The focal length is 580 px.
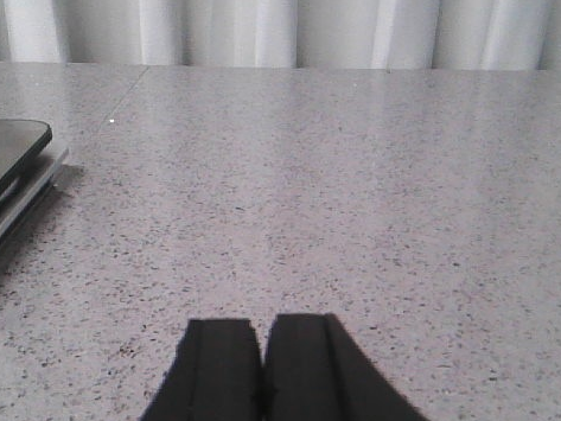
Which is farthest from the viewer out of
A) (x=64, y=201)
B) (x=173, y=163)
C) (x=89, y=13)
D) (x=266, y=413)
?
(x=89, y=13)

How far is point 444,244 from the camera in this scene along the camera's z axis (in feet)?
1.078

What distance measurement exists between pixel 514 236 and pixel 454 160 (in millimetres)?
112

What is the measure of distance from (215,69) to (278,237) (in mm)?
386

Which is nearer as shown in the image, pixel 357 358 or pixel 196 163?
pixel 357 358

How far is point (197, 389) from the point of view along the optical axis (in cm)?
8.7

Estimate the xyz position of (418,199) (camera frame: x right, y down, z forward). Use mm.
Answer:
(87, -7, 378)

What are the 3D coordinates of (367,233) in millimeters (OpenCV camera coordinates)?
(49, 13, 338)

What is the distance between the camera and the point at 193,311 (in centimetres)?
26.6

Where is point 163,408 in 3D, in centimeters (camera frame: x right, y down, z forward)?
(-1.6, 2.8, 8.2)

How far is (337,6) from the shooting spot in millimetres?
685

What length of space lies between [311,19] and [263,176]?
1.162 ft

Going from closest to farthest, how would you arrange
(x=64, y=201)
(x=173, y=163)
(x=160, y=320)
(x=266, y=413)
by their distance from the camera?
1. (x=266, y=413)
2. (x=160, y=320)
3. (x=64, y=201)
4. (x=173, y=163)

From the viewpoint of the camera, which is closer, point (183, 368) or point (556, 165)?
point (183, 368)

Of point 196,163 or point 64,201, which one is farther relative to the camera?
point 196,163

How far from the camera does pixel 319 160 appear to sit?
1.413 feet

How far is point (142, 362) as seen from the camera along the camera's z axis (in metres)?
0.235

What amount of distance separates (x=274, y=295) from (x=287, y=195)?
0.112m

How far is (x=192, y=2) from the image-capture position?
679 millimetres

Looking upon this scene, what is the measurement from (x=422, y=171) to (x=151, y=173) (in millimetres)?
191

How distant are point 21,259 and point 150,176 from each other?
0.119 m

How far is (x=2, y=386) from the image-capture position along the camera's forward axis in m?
0.220

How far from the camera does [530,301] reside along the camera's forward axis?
28.5 cm
